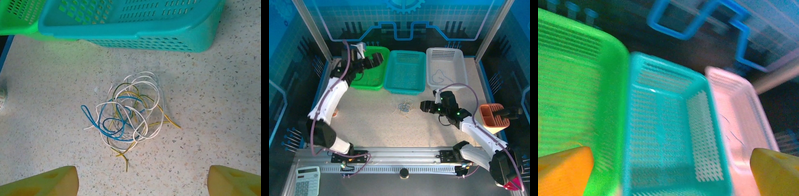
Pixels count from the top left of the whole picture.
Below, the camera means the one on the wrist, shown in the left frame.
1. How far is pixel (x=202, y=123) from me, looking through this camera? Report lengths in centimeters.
21.1 cm
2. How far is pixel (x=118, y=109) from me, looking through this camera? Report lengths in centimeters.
28.2 cm
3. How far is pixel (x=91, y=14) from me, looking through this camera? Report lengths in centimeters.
33.0 cm
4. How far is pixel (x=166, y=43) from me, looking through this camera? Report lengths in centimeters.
21.7 cm
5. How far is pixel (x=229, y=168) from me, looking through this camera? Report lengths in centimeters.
8.2 cm
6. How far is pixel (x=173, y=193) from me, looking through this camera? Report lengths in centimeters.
20.6 cm
